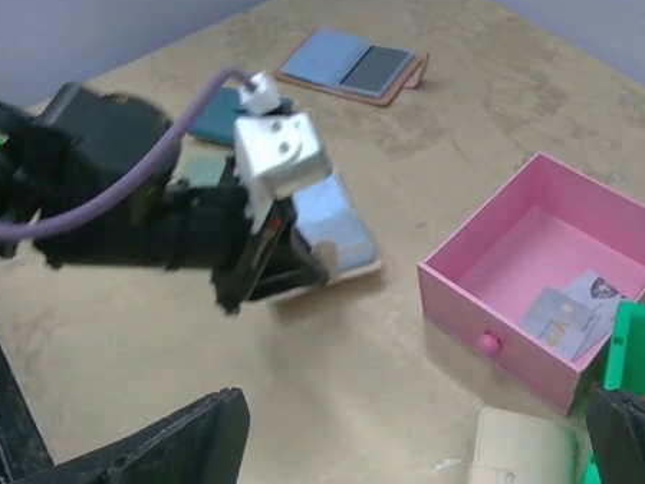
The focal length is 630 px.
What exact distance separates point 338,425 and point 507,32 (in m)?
0.561

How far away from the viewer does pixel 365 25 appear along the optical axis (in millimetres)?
848

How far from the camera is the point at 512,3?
821 mm

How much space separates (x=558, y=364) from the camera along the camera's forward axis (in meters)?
0.420

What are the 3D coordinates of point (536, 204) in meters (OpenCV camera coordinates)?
(0.206, -0.036, 0.578)

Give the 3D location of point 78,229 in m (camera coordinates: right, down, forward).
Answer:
(-0.139, -0.007, 0.389)

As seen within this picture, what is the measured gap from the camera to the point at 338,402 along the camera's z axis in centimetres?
50.6

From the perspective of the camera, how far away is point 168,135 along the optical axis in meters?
0.358

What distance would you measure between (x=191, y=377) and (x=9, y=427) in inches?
5.91

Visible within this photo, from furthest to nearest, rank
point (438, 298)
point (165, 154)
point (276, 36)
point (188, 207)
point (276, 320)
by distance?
point (276, 36), point (276, 320), point (438, 298), point (188, 207), point (165, 154)

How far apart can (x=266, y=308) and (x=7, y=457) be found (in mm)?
233

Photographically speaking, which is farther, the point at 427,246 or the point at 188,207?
the point at 427,246

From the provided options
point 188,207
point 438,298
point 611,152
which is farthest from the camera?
point 611,152

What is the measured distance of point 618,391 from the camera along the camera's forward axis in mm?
122

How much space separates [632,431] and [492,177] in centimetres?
54.7

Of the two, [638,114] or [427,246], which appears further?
[638,114]

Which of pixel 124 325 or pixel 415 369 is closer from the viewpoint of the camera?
pixel 415 369

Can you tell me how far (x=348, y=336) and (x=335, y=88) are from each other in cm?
33.9

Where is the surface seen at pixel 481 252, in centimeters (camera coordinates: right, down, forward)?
(14.4, 0.9, 54.8)

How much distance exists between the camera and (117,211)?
0.379 m

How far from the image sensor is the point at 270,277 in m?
0.496

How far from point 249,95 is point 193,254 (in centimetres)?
11.2

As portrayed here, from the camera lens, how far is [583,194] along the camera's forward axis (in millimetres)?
531
